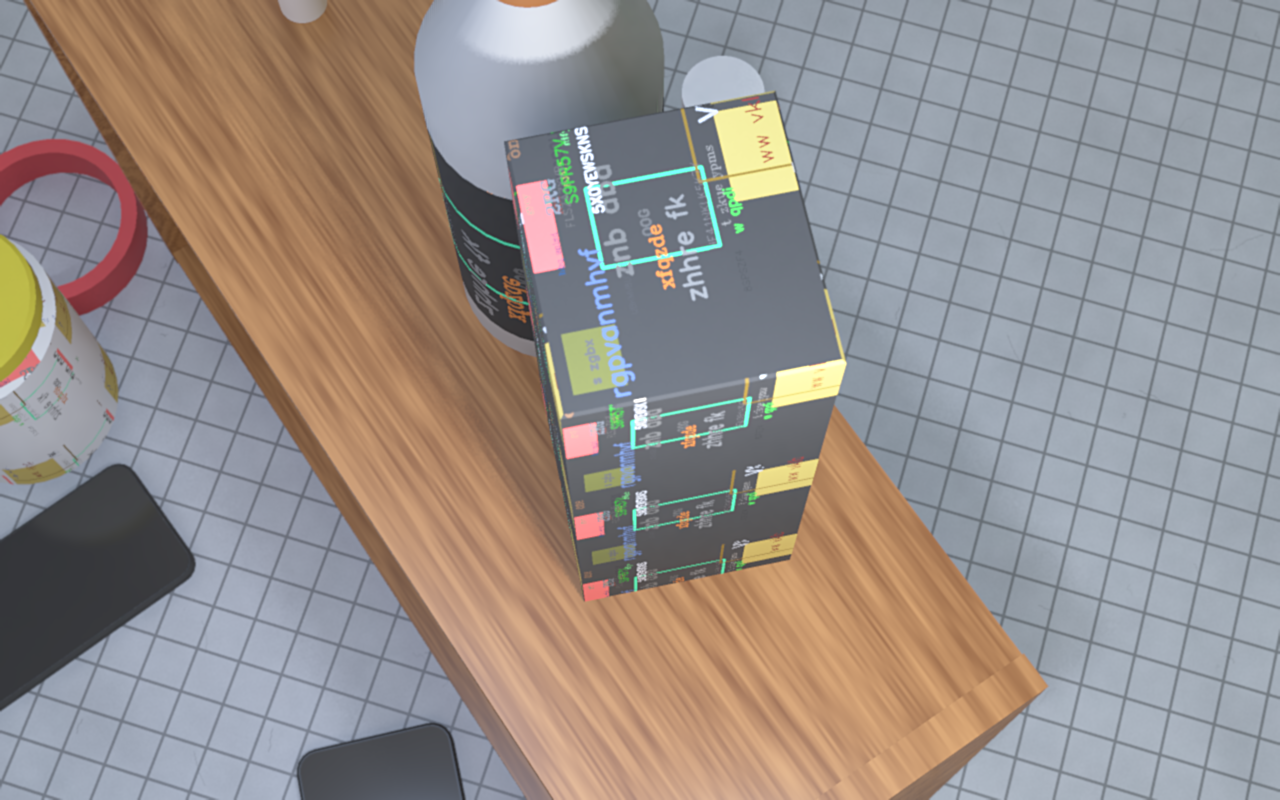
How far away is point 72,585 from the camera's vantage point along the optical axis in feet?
3.088

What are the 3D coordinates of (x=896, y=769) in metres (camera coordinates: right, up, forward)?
(0.081, -0.117, 0.612)

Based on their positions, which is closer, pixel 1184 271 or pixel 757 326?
pixel 757 326

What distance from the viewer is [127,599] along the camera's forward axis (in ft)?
3.081

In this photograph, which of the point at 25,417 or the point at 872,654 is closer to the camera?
the point at 872,654

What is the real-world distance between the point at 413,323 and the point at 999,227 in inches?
17.44

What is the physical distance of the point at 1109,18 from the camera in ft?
3.451

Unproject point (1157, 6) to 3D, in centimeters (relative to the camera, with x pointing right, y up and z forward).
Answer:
(28.2, 21.5, 105.4)

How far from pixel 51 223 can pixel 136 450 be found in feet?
0.448

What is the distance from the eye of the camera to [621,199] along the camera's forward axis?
47.1 centimetres

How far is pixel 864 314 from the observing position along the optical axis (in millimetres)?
996

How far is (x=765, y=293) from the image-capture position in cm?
46.3

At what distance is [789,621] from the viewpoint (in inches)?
24.75

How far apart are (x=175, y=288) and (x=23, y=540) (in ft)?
0.494

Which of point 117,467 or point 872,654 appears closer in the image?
point 872,654

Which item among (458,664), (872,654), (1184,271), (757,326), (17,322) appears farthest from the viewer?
(1184,271)

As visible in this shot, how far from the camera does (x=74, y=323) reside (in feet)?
2.970

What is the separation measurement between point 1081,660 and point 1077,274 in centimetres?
20.3

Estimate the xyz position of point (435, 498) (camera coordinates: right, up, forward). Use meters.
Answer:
(-0.068, -0.033, 0.642)

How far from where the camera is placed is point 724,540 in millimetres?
592

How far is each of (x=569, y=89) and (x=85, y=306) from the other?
1.819 ft

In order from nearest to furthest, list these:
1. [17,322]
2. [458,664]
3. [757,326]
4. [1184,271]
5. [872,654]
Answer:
[757,326]
[872,654]
[17,322]
[458,664]
[1184,271]

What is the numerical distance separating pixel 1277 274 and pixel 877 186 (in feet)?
0.694
